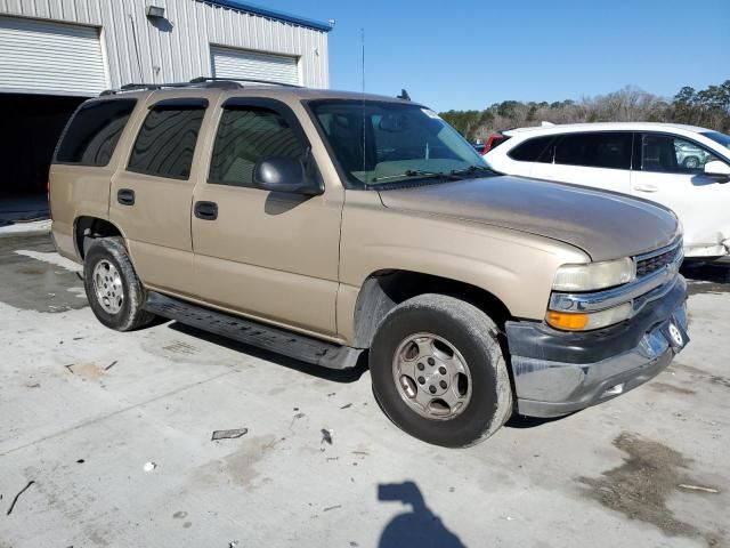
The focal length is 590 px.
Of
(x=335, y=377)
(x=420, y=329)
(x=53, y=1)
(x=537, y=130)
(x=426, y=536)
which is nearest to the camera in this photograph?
(x=426, y=536)

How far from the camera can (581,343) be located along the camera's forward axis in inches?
107

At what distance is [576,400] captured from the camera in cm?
277

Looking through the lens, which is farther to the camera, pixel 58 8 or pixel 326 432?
pixel 58 8

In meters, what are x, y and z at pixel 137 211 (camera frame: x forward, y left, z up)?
(4.49, 1.74, 0.48)

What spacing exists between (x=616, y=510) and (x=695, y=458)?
2.48 ft

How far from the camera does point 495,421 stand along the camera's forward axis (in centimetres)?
296

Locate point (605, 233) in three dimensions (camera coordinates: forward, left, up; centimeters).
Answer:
(290, -119, 20)

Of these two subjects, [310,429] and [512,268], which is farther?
[310,429]

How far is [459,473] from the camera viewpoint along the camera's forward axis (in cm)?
298

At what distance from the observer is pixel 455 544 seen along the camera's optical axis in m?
2.48

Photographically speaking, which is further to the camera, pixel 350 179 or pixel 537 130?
pixel 537 130

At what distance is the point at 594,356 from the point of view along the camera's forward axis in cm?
273

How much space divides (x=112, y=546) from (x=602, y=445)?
2509 mm

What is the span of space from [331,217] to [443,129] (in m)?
1.52

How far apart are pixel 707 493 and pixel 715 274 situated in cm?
513

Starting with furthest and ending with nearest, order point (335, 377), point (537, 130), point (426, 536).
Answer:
point (537, 130)
point (335, 377)
point (426, 536)

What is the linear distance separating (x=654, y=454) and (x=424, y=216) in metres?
1.78

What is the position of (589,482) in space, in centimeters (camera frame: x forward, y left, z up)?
(290, -111, -103)

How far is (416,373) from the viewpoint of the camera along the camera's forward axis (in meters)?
3.22

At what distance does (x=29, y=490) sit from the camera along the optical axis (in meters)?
2.86

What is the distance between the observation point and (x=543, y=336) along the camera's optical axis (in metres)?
2.74

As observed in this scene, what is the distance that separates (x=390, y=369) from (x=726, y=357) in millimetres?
2842
